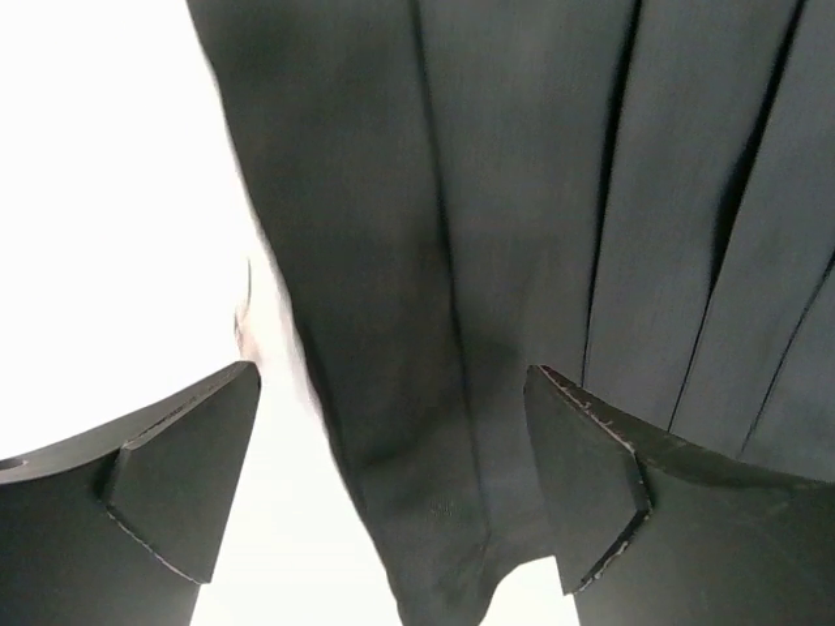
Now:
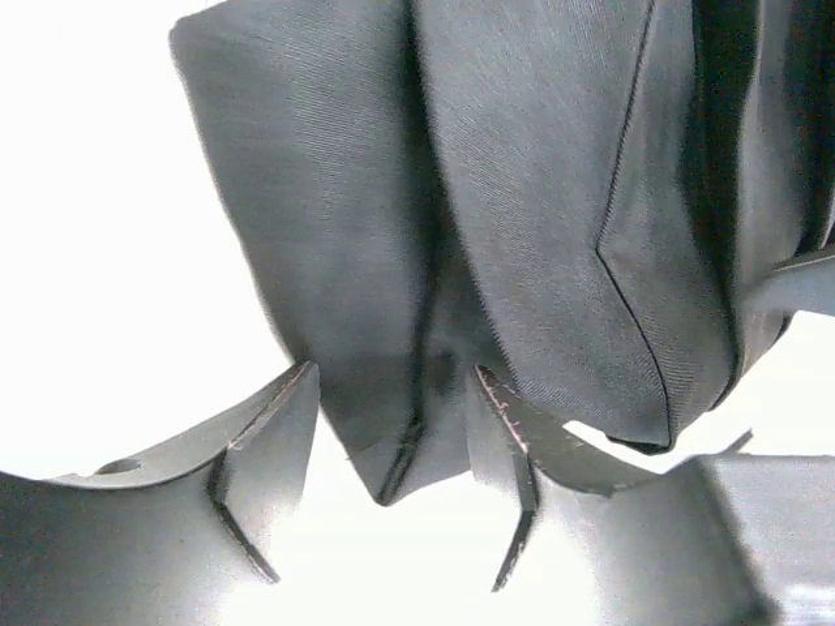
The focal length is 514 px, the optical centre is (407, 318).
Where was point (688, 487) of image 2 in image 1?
on the gripper
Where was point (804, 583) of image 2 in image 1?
on the gripper
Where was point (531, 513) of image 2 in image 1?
on the gripper
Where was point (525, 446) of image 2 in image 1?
on the gripper
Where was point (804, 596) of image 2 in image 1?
on the gripper
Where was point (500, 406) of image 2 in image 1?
on the gripper
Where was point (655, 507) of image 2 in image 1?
on the gripper
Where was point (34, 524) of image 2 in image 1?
on the gripper
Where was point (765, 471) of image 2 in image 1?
on the gripper
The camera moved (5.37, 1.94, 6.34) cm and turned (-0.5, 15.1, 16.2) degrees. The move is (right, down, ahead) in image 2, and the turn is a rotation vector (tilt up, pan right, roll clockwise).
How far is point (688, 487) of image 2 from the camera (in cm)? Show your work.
Match in image 1: it moves with the camera, so can't triangulate
Estimated depth ≈ 3.6 cm
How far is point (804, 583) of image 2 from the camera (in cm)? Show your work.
Match in image 1: it moves with the camera, so can't triangulate
Estimated depth ≈ 2.9 cm
